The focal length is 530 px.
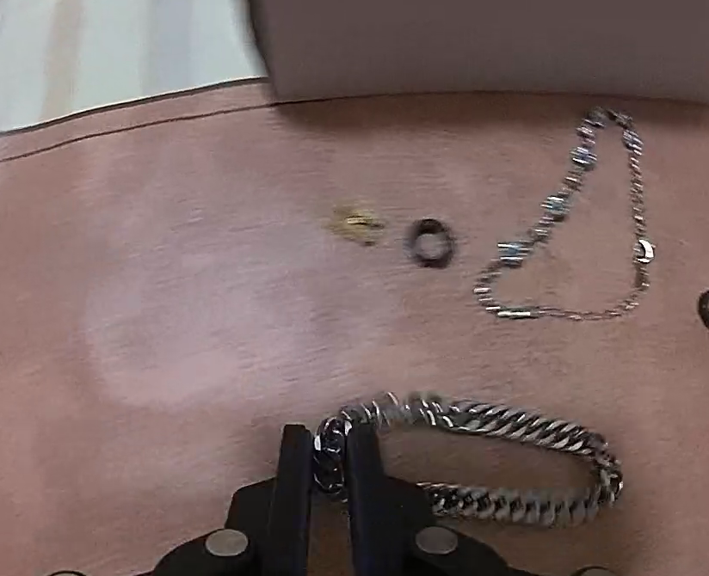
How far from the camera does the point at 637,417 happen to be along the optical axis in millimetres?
137

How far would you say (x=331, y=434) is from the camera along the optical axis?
0.426 ft

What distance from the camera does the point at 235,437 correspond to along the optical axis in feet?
0.43

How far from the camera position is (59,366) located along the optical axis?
0.13 meters

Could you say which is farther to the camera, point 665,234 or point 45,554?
point 665,234

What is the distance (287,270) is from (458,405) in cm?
5.8

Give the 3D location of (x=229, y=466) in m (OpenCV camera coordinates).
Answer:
(-0.032, 0.046, 0.128)

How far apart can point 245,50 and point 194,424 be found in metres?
0.12

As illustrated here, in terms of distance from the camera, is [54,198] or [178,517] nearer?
[178,517]

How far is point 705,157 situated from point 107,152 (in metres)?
0.21

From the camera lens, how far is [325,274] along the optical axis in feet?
0.47

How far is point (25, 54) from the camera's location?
16.1 cm

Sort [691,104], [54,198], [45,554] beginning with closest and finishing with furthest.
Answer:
[45,554], [54,198], [691,104]

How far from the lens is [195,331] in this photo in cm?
13.7

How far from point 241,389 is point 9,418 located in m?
0.07

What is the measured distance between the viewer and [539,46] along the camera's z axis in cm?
14.0

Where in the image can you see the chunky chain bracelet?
[502,461]

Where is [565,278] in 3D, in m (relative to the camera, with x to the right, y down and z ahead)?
(0.062, -0.003, 0.147)
